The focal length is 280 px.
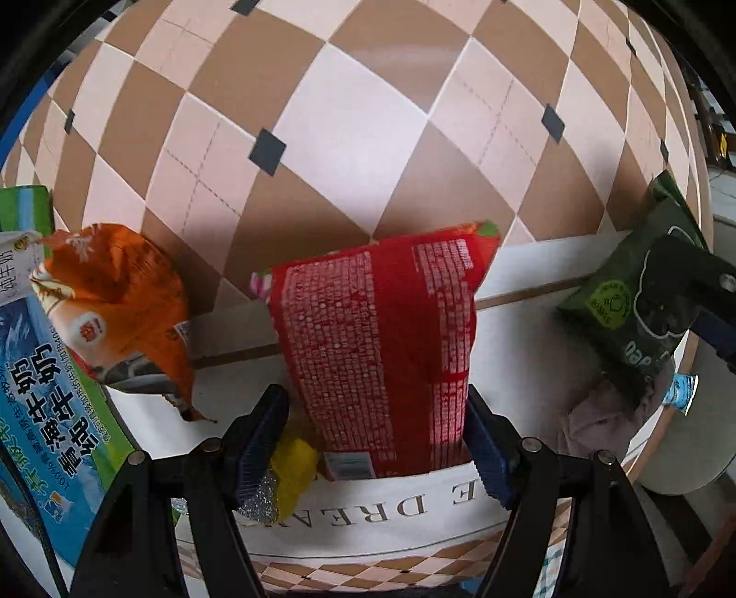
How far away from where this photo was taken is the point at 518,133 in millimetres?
65

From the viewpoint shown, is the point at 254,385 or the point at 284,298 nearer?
the point at 284,298

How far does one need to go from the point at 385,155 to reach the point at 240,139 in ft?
0.13

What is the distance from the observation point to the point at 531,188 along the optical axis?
0.07m

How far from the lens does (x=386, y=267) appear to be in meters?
0.06

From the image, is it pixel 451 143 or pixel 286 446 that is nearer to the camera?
pixel 451 143

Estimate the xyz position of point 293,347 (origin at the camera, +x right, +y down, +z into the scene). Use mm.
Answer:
(-17, 9, 66)

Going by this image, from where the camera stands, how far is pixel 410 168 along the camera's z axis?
0.226 ft

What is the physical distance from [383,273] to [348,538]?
160 mm

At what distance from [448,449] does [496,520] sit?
4.81 inches

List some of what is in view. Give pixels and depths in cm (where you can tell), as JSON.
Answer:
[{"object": "red snack bag", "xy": [382, 350], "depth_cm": 6.6}, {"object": "white tote", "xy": [368, 511], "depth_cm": 11.9}, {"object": "orange snack bag", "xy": [120, 304]}]

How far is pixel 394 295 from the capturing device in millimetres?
62

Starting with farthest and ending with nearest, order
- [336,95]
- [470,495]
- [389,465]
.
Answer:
[470,495] > [389,465] > [336,95]

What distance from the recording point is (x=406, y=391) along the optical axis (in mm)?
71

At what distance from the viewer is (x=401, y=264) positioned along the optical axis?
0.209 ft

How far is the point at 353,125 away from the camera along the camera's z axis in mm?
63

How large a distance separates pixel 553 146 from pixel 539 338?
0.222 feet

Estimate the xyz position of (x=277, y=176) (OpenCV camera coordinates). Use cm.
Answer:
(-2.3, -3.6, 6.7)
